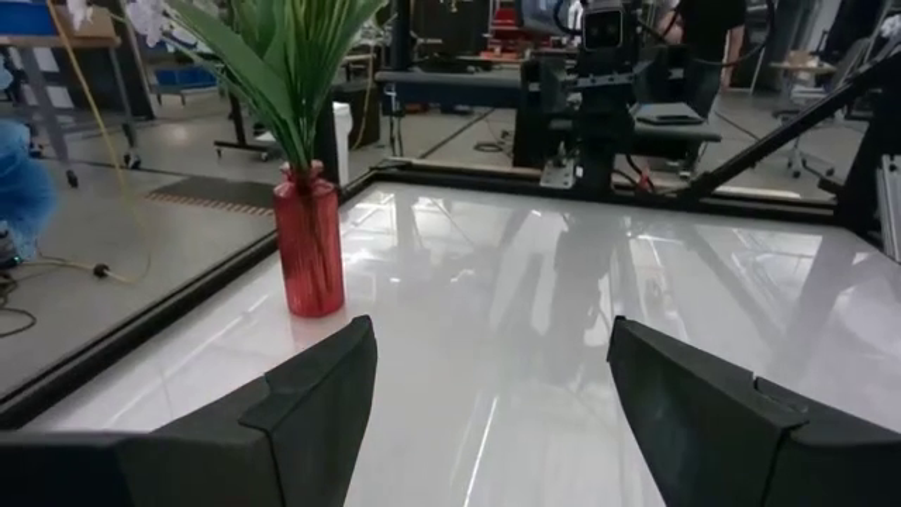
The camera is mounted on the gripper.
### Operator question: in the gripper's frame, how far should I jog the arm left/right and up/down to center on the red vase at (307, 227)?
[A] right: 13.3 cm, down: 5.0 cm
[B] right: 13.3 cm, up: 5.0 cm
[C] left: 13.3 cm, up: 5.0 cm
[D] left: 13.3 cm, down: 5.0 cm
D

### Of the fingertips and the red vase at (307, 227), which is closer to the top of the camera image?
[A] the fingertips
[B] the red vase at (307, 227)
B

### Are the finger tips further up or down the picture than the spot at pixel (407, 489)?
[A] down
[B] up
B

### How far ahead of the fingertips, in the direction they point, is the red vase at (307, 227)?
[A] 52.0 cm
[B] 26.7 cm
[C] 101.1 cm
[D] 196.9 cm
B

